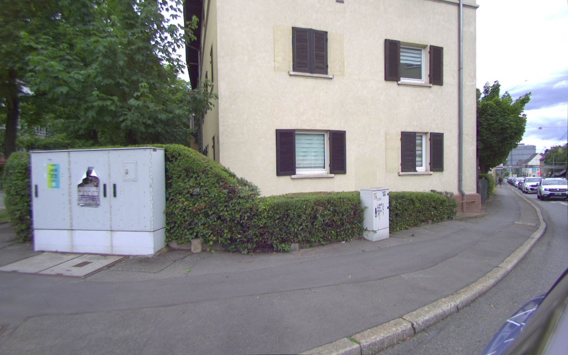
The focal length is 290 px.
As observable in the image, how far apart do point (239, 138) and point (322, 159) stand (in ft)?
8.84

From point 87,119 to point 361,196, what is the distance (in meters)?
6.04

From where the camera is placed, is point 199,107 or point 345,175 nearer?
point 199,107

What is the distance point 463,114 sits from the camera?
1039 centimetres

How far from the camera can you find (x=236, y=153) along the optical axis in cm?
818

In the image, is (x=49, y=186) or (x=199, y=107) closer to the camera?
(x=49, y=186)

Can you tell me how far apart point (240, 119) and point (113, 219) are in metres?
4.31

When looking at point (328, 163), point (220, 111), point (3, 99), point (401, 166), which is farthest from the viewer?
point (3, 99)

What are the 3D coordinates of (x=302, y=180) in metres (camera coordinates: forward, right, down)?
(8.75, 0.67, 0.18)

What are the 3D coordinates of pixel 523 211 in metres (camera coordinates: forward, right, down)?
(12.26, 10.15, 1.52)

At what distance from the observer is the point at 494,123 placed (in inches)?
538

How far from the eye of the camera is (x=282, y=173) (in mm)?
8591

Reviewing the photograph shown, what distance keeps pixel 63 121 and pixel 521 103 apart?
17.4m

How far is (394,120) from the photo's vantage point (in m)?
9.70

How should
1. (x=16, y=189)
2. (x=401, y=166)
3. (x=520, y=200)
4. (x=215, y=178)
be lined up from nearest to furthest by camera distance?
(x=215, y=178) → (x=16, y=189) → (x=401, y=166) → (x=520, y=200)

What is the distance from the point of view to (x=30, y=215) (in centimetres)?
539

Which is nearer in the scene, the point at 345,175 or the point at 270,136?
the point at 270,136

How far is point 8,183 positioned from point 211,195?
3837 millimetres

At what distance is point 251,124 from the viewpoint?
8.31m

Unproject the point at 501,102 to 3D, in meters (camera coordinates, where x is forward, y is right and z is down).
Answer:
(13.81, 10.40, -3.25)

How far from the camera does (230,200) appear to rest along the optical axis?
4.86 m

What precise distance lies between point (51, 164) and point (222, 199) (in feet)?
10.1

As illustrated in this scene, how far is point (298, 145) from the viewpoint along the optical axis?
899 cm
